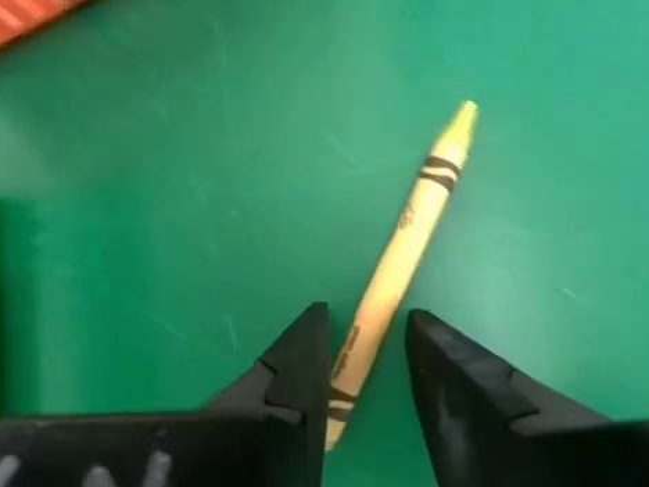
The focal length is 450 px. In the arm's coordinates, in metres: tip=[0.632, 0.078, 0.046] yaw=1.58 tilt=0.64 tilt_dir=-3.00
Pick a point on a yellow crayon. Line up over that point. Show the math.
Yellow crayon: at (404, 236)
Going straight down, the gripper lands at: (380, 328)
Error right in the picture ≈ 0.006 m
Error up in the picture ≈ 0.022 m
Picture right, in the arm's axes = (cos(yaw), sin(yaw)) = (cos(1.58), sin(1.58)) = (-0.009, 1.000)
Picture up, in the arm's axes = (-sin(yaw), cos(yaw)) = (-1.000, -0.009)
Move = error right * picture right + error up * picture up = 0.006 * (-0.009, 1.000) + 0.022 * (-1.000, -0.009) = (-0.022, 0.006) m
New position = tip + move = (0.632, 0.078) + (-0.022, 0.006) = (0.610, 0.084) m
Length of the move = sqrt((-0.022)^2 + 0.006^2) = 0.023 m
Lined up to begin with (within 0.02 m)? 0.023 >= 0.02, so no
